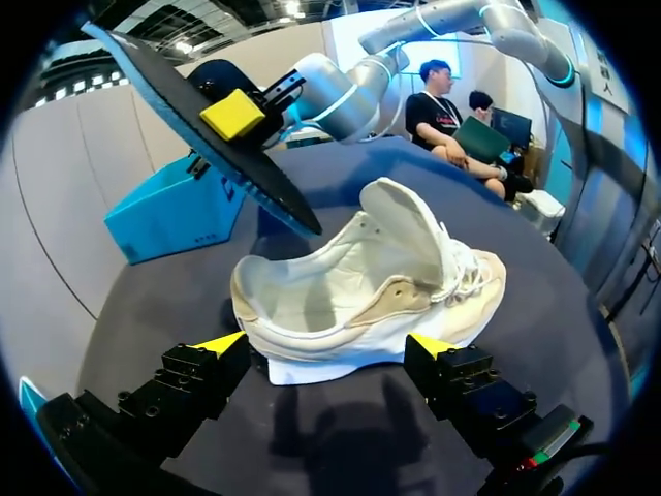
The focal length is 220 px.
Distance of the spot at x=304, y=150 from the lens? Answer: 84 cm.
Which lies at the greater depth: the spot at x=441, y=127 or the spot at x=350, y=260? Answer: The spot at x=441, y=127.
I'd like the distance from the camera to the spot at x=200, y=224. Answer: 35 cm.
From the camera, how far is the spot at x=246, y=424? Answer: 15 cm.
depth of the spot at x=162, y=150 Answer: 167 cm.
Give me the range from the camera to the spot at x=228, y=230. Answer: 40 cm.
